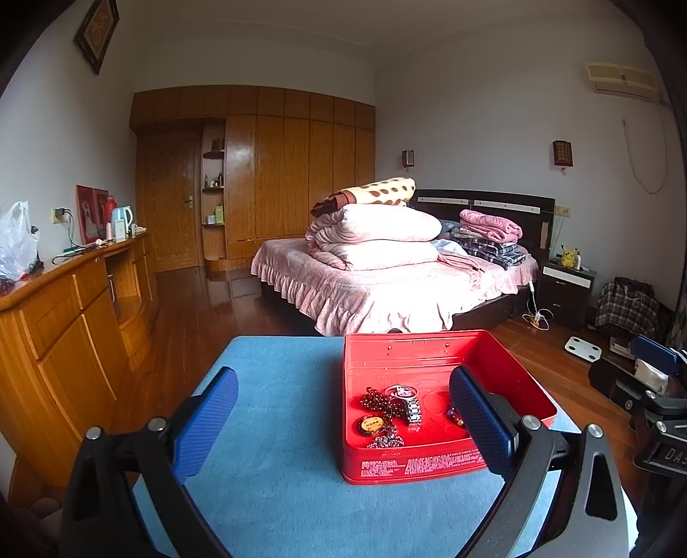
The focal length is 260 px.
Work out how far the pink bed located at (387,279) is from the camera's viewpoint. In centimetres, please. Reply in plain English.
Maybe 115 centimeters.
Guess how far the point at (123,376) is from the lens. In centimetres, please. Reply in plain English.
Depth: 90 centimeters.
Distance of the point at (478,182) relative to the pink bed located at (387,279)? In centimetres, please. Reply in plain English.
It comes to 215 centimeters.
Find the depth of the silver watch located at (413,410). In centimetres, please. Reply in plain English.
Somewhere near 31 centimeters.
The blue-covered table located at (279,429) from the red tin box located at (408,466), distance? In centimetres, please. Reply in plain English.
About 17 centimeters, straight-line.
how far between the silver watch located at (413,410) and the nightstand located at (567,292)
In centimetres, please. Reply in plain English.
Somewhere around 206 centimeters.
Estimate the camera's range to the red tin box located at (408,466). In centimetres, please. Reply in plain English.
Roughly 21 centimeters from the viewpoint.
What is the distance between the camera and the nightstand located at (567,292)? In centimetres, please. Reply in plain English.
I'd estimate 151 centimeters.
